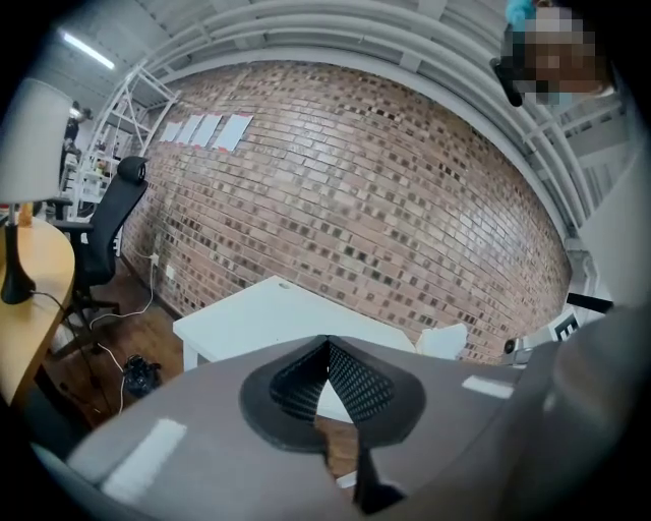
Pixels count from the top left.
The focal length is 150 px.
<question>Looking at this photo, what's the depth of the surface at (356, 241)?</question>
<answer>It's 79.2 cm away.</answer>
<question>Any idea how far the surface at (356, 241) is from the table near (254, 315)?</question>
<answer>About 59.2 cm, straight-line.</answer>
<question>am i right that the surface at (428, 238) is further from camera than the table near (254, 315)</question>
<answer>Yep</answer>
